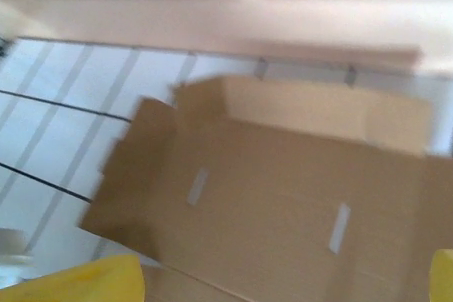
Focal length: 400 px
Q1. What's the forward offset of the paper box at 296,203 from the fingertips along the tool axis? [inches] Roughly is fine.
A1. approximately 8 inches

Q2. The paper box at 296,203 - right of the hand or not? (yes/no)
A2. yes

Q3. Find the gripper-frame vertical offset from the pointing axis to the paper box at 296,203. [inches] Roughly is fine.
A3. down: 5 inches

